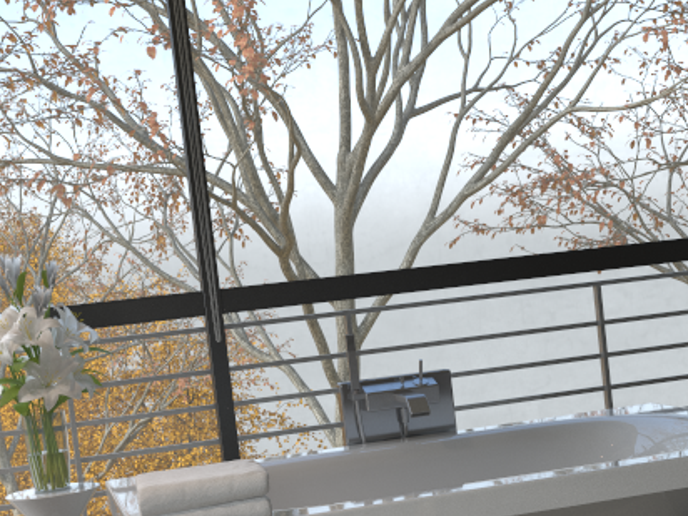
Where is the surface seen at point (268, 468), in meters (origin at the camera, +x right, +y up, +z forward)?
(-0.25, -0.68, 4.81)

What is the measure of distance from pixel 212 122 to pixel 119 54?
0.56 metres

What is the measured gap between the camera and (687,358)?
25.4 feet

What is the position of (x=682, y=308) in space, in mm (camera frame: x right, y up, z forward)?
(1799, -264, 7778)

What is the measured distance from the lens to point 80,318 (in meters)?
5.44

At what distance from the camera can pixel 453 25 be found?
1848 cm

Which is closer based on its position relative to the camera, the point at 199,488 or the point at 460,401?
the point at 199,488

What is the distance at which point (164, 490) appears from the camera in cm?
357

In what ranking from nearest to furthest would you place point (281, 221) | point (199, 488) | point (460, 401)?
point (199, 488)
point (460, 401)
point (281, 221)

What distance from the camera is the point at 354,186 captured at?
1871 cm

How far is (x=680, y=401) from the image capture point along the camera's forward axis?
7680 mm

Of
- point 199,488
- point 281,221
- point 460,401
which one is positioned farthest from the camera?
point 281,221

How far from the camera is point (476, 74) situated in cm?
762

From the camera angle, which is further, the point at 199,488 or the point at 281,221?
the point at 281,221

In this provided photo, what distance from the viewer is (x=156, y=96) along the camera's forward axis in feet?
24.3

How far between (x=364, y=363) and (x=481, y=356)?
62cm

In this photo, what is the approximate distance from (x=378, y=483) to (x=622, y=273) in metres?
3.22

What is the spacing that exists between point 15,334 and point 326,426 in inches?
152

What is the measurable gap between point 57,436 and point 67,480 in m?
0.15

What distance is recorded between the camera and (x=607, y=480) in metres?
3.83

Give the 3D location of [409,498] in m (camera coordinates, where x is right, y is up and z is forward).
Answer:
(0.17, -0.61, 3.73)
